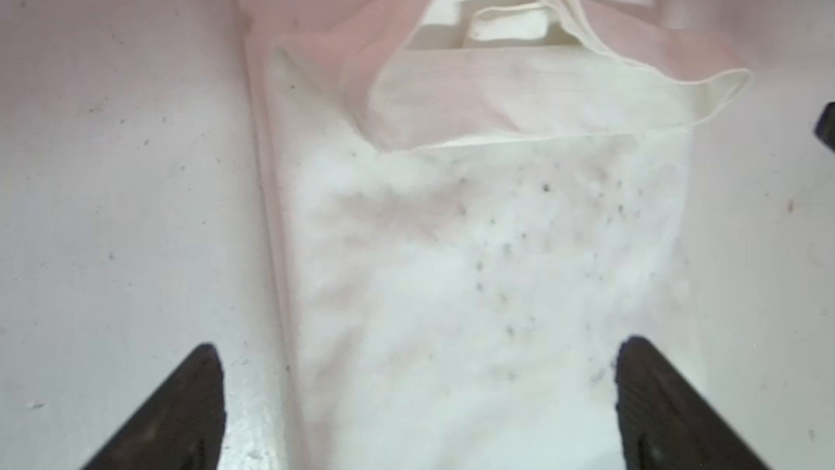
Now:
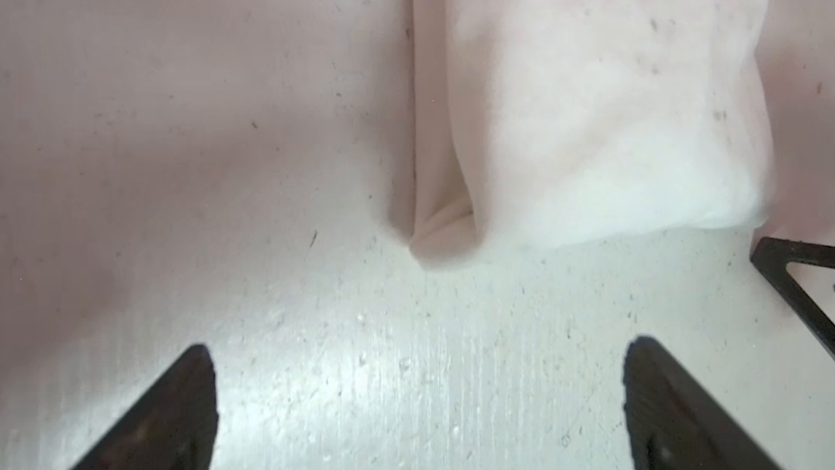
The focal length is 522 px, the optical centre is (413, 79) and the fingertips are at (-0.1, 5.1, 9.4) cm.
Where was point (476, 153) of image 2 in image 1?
out of view
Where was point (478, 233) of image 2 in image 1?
out of view
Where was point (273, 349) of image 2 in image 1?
out of view
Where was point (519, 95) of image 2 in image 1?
[358, 469]
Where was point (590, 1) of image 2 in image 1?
[435, 343]
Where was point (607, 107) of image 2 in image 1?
[458, 433]
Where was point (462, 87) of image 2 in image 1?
[314, 461]
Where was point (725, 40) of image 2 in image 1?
[616, 278]
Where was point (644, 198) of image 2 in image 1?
out of view
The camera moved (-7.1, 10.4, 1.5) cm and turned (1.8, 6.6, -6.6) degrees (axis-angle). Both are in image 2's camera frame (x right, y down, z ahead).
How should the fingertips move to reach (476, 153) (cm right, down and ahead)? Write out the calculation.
Same point in image 1: out of view, so can't triangulate
Estimated depth ≈ 12.7 cm
Right of the camera = (x − centre x) × depth ÷ focal length = (476 − 413) × 12.7 ÷ 522 = 1.5 cm
Down from the camera = (y − centre y) × depth ÷ focal length = (153 − 79) × 12.7 ÷ 522 = 1.8 cm
Offset = (right, down, depth) − fingertips = (1.5, 1.8, 12.7) − (-0.1, 5.1, 9.4) = (1.6, -3.3, 3.3) cm
Between the fingers? no
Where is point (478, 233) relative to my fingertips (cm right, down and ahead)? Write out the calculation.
Same point in image 1: out of view, so can't triangulate
Estimated depth ≈ 12.9 cm
Right of the camera ≈ 1.6 cm
Down from the camera ≈ 3.6 cm
Offset = (right, down, depth) − fingertips = (1.6, 3.6, 12.9) − (-0.1, 5.1, 9.4) = (1.7, -1.5, 3.5) cm
Between the fingers? no
